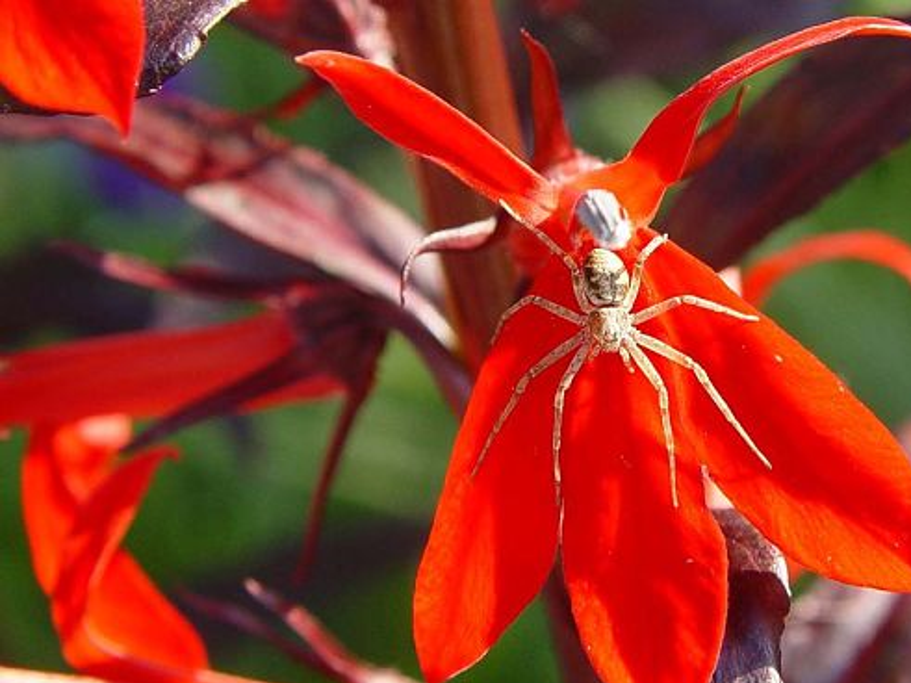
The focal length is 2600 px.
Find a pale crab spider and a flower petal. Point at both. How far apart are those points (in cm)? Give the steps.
Pale crab spider: pixel (611, 323), depth ≈ 14.1 cm
Flower petal: pixel (492, 507), depth ≈ 13.3 cm
Difference in the image plane ≈ 1.1 cm
Depth difference = 14.1 - 13.3 = 0.8 cm
Total distance = sqrt(difference in the image plane^2 + depth difference^2) = sqrt(1.1^2 + 0.8^2) = 1.4 cm
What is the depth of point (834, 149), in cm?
16.0
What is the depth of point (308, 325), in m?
0.16
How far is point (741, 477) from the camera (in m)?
0.13
